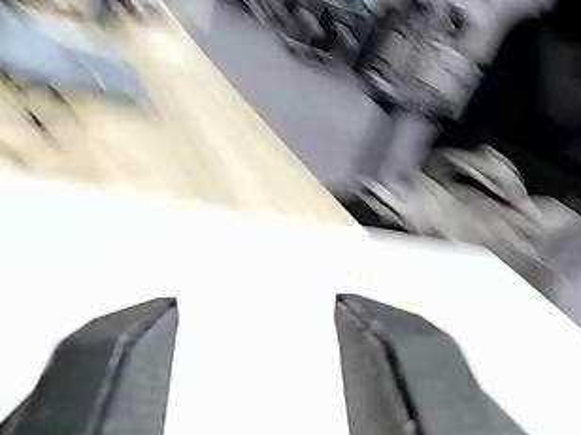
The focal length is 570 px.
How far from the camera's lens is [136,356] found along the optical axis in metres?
0.071

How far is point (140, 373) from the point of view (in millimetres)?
72

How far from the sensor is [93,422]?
0.059 m

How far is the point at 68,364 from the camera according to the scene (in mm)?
67

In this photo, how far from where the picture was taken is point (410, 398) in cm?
6.5

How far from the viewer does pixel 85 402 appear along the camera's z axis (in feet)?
0.202

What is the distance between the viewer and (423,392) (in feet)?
0.215

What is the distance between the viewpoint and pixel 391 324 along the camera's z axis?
7.8cm

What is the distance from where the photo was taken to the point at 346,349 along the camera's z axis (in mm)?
88
